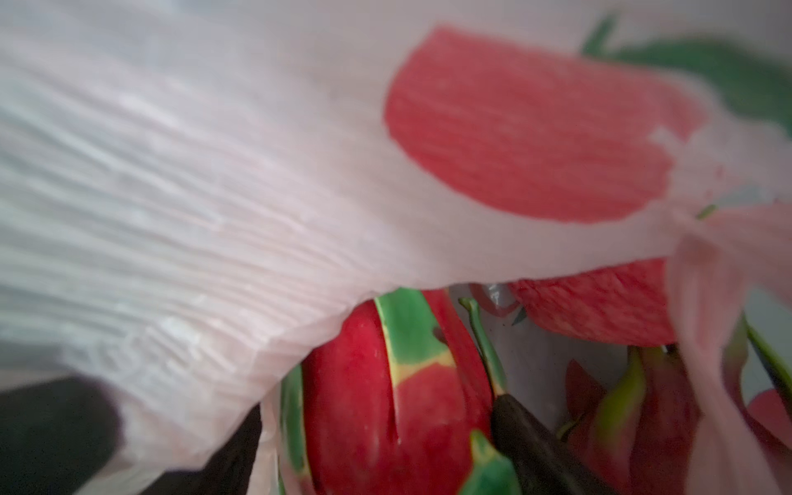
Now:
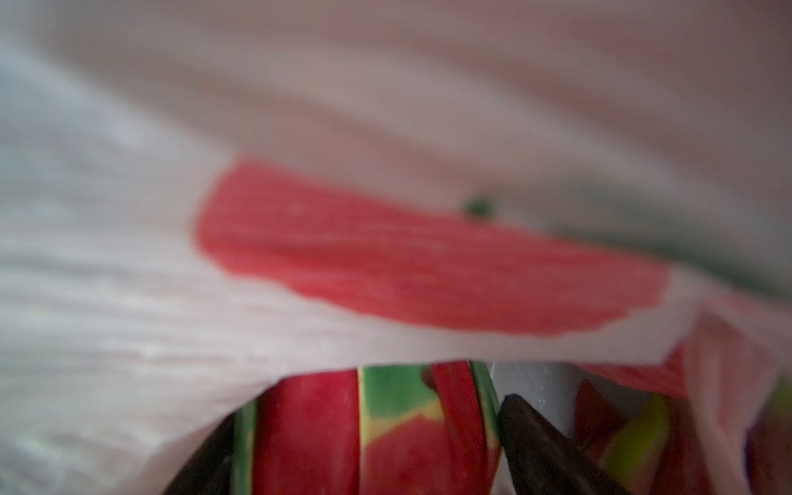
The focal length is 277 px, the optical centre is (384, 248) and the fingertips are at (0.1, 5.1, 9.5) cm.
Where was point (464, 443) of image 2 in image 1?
[474, 387]
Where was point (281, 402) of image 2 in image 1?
[322, 367]
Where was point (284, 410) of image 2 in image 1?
[325, 372]
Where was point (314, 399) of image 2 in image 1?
[350, 359]
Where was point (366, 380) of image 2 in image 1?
[390, 336]
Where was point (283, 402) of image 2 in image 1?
[323, 367]
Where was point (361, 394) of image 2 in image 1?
[388, 348]
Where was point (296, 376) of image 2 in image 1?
[331, 345]
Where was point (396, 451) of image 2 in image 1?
[421, 390]
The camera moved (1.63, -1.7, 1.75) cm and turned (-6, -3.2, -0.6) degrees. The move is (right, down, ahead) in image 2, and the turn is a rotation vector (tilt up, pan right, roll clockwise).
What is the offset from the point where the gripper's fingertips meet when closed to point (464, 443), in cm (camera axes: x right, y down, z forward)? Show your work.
Same point in image 1: (474, 387)
Lens distortion: small
Without the rotation = (474, 387) rotated by (6, 3.2, 0.6) degrees = (486, 356)
Shift in y = 356 - 443 = -87 px
Pixels from centre = 356 - 248 = 108 px
Depth = (focal length * move down - pixels from centre * move ahead) / shift = (277 * (-1.7) - 108 * 1.75) / (-87) = (-470.9 - 189) / (-87) = -659.9 / (-87) = 7.6 cm
Right of the camera ~ 2.2 cm
Down from the camera ~ 5.0 cm
From the fingertips = (right, down, depth) - fingertips = (2.2, 5.0, 7.6) - (0.1, 5.1, 9.5) = (2.1, -0.1, -1.9) cm
Is that point where the fingertips would close? maybe
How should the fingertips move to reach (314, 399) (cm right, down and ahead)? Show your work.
Same point in image 1: (350, 359)
Lens distortion: small
Without the rotation = (350, 359) rotated by (6, 3.2, 0.6) degrees = (366, 326)
Shift in y = 326 - 399 = -73 px
Pixels from centre = 326 - 248 = 78 px
Depth = (focal length * move down - pixels from centre * move ahead) / shift = (277 * (-1.7) - 78 * 1.75) / (-73) = (-470.9 - 136.5) / (-73) = -607.4 / (-73) = 8.3 cm
Right of the camera ~ -2.1 cm
Down from the camera ~ 4.2 cm
From the fingertips = (right, down, depth) - fingertips = (-2.1, 4.2, 8.3) - (0.1, 5.1, 9.5) = (-2.2, -0.9, -1.2) cm
Is that point where the fingertips would close? maybe
